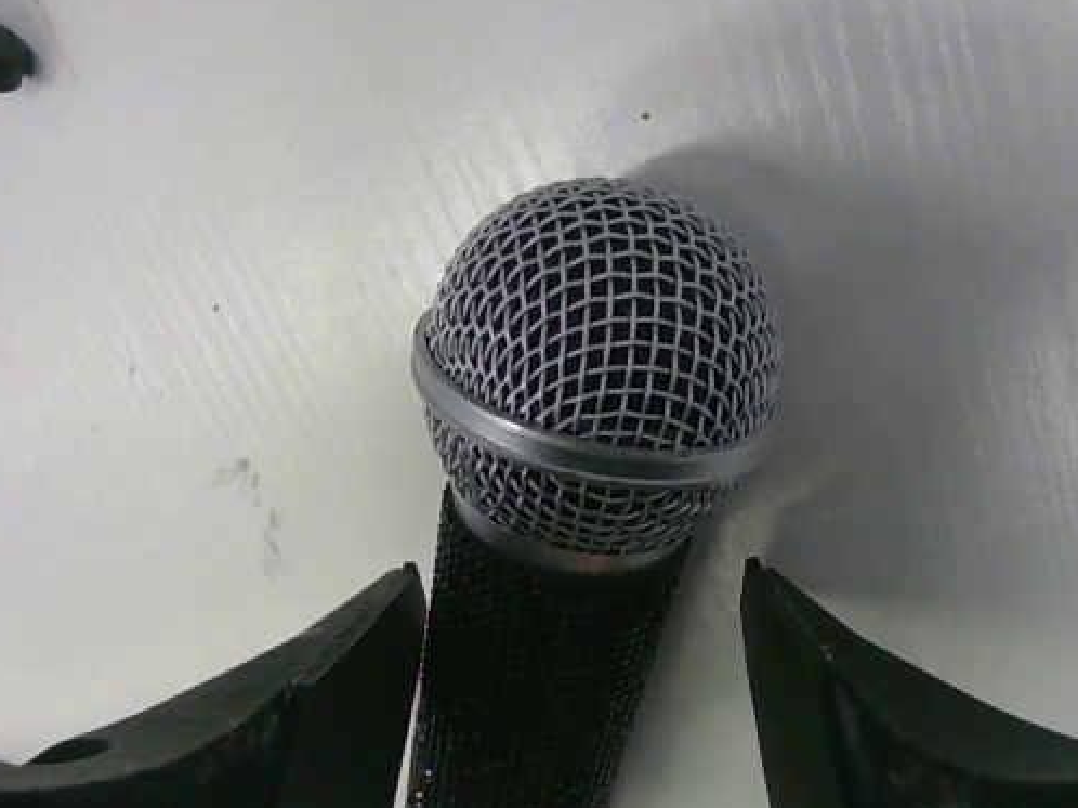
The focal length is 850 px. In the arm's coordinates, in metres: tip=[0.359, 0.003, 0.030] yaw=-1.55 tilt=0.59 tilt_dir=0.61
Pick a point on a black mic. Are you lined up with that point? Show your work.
Black mic: pixel (598, 343)
Where the gripper would land: (581, 589)
Error right in the image ≈ 0.015 m
Error up in the image ≈ 0.051 m
Image right, in the arm's axes = (cos(yaw), sin(yaw)) = (cos(-1.55), sin(-1.55)) = (0.021, -1.000)
Image up, in the arm's axes = (-sin(yaw), cos(yaw)) = (1.000, 0.021)
Move = error right * image right + error up * image up = 0.015 * (0.021, -1.000) + 0.051 * (1.000, 0.021) = (0.051, -0.014) m
Goal = tip + move = (0.359, 0.003) + (0.051, -0.014) = (0.410, -0.011) m
Distance to move = sqrt(0.051^2 + (-0.014)^2) = 0.053 m
Lined up (within 0.02 m)? 0.053 >= 0.02, so no
